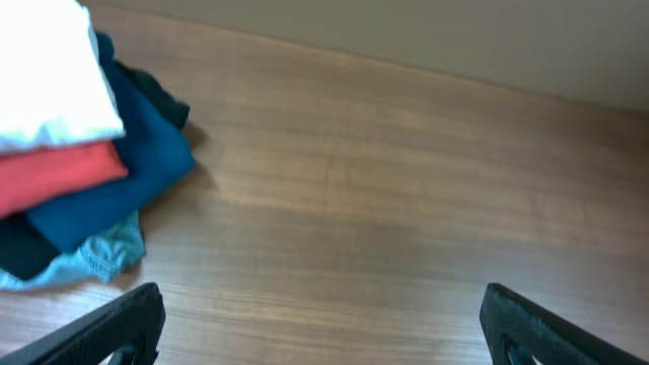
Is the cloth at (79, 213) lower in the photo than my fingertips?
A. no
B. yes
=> A
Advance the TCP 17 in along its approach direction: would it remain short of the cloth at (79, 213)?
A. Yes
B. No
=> B
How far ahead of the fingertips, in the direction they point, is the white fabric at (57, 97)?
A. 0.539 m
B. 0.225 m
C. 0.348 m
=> B
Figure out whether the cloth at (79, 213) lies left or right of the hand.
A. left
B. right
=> A
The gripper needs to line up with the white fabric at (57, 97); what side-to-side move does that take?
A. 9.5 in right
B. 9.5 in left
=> B
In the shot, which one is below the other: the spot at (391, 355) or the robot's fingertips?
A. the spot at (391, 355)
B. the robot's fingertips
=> A
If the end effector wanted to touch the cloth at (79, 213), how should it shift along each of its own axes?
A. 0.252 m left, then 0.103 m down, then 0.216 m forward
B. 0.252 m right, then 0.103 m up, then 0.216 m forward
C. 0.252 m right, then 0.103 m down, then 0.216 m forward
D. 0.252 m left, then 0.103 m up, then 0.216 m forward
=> A
